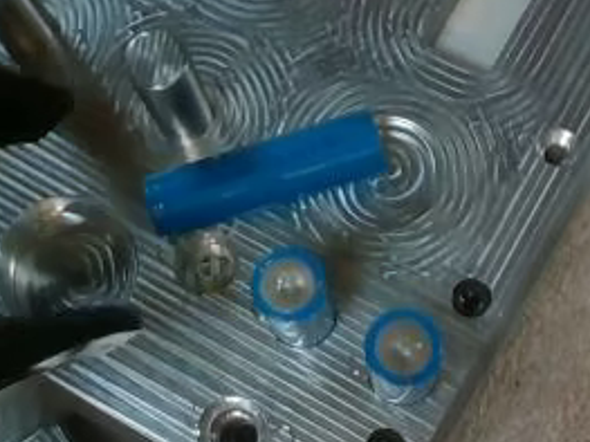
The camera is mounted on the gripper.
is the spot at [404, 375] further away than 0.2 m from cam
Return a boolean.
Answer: true
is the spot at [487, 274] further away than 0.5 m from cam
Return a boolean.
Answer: false
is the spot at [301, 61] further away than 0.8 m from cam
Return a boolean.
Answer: false
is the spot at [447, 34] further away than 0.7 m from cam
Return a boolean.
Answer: false
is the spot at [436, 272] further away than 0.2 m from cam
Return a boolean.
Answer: true
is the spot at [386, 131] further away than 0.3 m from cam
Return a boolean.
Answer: true
